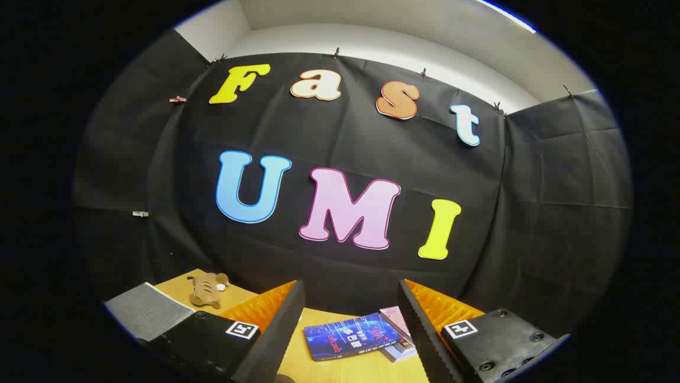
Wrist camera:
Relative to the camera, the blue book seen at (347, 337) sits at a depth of 41 centimeters.
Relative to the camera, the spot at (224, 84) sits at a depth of 82 centimeters.
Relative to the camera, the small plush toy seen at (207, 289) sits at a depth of 49 centimeters.
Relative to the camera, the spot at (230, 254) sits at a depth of 73 centimeters.
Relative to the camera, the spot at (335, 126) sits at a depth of 79 centimeters.
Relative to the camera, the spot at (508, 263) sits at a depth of 64 centimeters.
